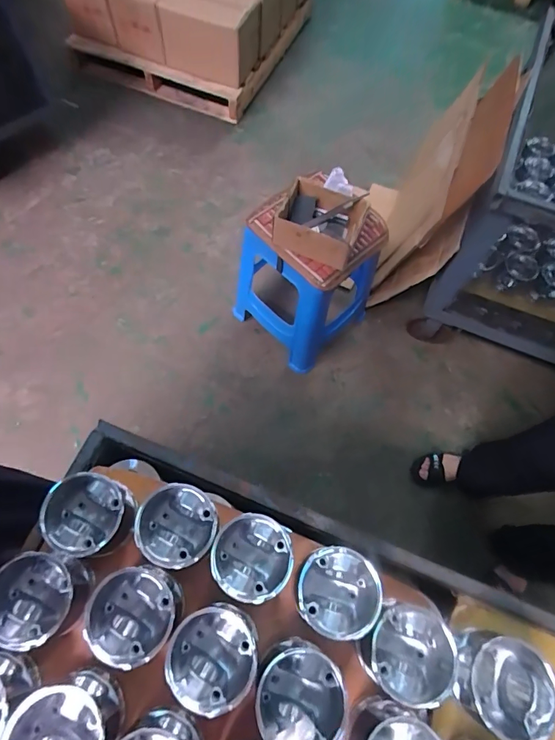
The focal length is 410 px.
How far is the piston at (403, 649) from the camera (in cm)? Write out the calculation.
Opposite edges: (410, 603), (410, 708)
Actual size ≈ 12.2 cm
Size in pixels = 708 - 603 = 105 px
Distance from the camera = focal length × actual size / size in pixels = 410 × 12.2 / 105 = 47.6 cm
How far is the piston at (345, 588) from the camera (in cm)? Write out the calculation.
Opposite edges: (338, 546), (338, 641)
Actual size ≈ 11.4 cm
Size in pixels = 641 - 546 = 95 px
Distance from the camera = focal length × actual size / size in pixels = 410 × 11.4 / 95 = 49.2 cm
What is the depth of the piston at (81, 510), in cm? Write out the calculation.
Opposite edges: (39, 515), (135, 515)
Actual size ≈ 12.3 cm
Size in pixels = 135 - 39 = 96 px
Distance from the camera = focal length × actual size / size in pixels = 410 × 12.3 / 96 = 52.5 cm
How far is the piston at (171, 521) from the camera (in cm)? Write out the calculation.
Opposite edges: (176, 483), (176, 571)
Actual size ≈ 11.0 cm
Size in pixels = 571 - 483 = 88 px
Distance from the camera = focal length × actual size / size in pixels = 410 × 11.0 / 88 = 51.2 cm
